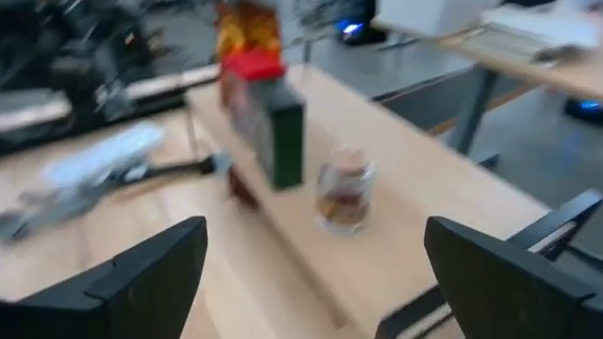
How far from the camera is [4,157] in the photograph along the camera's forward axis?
22.72 inches

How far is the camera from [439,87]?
2839 millimetres

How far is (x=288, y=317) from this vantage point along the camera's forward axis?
365mm

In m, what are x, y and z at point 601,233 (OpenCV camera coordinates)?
(1.347, 0.291, 1.568)

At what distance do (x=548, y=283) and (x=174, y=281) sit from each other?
79 mm

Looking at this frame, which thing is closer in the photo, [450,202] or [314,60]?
[450,202]

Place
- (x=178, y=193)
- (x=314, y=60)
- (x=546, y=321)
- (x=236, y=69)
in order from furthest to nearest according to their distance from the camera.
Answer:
(x=314, y=60), (x=178, y=193), (x=236, y=69), (x=546, y=321)

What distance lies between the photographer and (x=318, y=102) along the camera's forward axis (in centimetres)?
43.9

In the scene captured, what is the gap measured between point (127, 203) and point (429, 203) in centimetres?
42.1

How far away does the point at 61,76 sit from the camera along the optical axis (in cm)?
45.9

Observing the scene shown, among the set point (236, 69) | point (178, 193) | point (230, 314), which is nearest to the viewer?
point (236, 69)

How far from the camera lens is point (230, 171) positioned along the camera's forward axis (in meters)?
0.476

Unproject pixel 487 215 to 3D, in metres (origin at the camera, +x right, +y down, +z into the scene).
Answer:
(0.152, 0.038, 0.284)

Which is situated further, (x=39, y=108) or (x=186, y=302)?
(x=39, y=108)

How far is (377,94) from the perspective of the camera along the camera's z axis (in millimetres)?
2728

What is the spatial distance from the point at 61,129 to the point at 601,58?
1385 mm

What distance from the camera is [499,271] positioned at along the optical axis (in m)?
0.076

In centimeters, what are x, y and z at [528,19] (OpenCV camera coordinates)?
(69.4, -46.0, 106.8)

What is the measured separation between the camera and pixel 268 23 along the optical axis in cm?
35.1

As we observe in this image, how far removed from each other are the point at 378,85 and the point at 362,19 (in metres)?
1.063

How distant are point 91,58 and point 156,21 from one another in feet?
12.448

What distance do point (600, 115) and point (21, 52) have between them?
3.000 m
